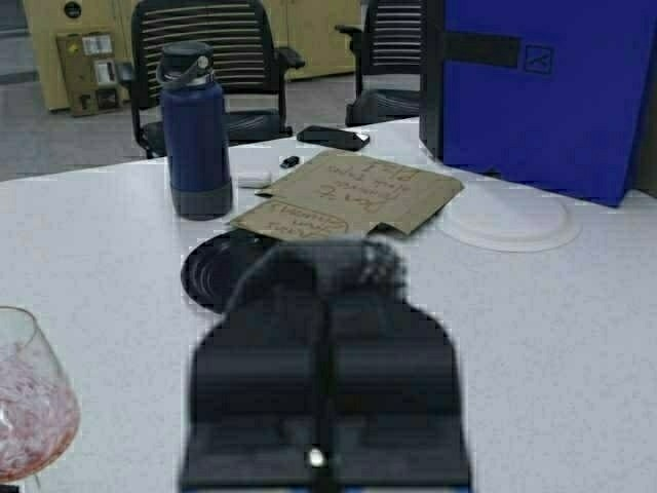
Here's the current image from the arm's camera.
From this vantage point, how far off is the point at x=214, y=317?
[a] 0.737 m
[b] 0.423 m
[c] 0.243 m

a

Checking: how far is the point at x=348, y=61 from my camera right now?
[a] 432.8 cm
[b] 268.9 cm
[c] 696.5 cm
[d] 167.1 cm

a

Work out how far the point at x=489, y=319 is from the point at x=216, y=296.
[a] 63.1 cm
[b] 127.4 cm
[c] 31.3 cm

c

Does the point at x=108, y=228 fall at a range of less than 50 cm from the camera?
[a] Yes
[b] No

b

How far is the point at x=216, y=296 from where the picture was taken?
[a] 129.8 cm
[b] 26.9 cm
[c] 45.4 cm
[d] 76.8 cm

d

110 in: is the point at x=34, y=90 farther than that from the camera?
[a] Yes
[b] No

a

